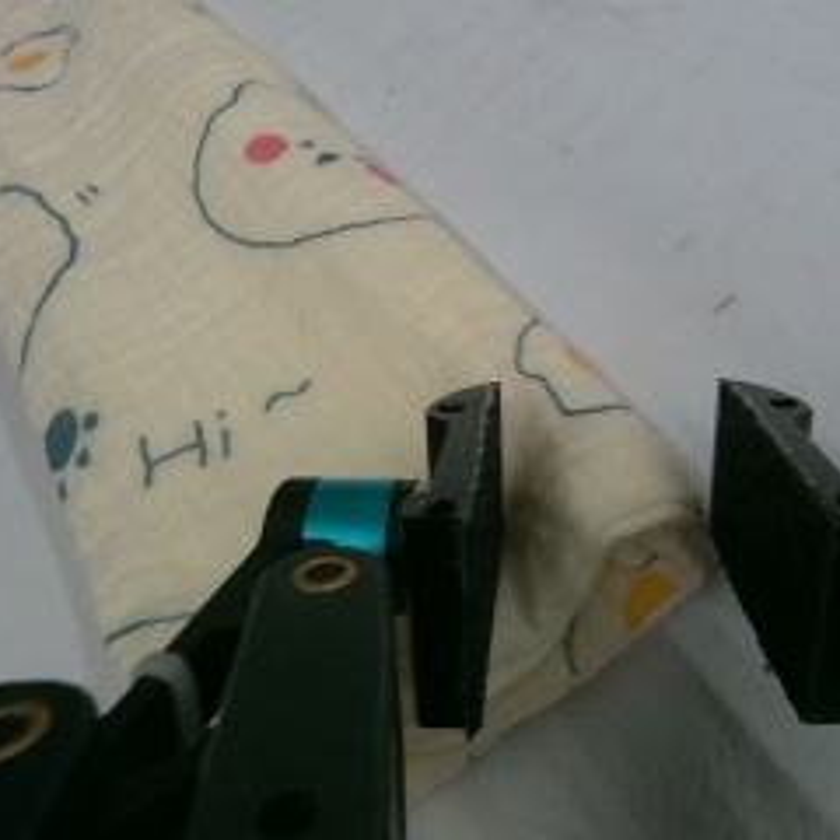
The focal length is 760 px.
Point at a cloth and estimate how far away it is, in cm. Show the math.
Position in the image: (239, 306)
Endpoints: (56, 488), (388, 172)
Span in pixels = sqrt((388 - 56)**2 + (488 - 172)**2) = 458 px
True span ~ 8.7 cm
Depth = focal length * true span / span in pixels = 760 * 8.7 / 458 = 14.4 cm
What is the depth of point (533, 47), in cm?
16.8
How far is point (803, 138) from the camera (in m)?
0.138
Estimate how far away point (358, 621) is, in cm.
6.1
